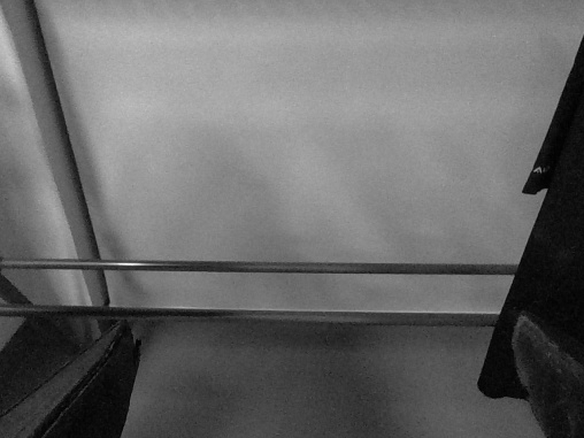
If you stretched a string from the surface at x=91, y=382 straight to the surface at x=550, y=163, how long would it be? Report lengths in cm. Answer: Roughly 75.3 cm
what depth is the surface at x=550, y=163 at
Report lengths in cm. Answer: Roughly 69.4 cm
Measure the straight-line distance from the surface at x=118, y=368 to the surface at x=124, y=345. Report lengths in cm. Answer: Roughly 0.5 cm
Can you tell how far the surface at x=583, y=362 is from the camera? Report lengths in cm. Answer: Roughly 8.0 cm
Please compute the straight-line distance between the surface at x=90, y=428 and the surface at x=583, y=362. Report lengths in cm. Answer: Roughly 8.7 cm
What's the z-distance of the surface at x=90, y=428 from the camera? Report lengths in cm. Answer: Roughly 7.8 cm
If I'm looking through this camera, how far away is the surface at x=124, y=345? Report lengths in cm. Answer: Roughly 9.0 cm
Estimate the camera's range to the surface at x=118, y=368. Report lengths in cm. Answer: Roughly 8.8 cm
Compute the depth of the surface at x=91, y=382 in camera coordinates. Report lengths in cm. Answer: Roughly 7.8 cm
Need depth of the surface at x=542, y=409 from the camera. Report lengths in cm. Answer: Roughly 9.0 cm
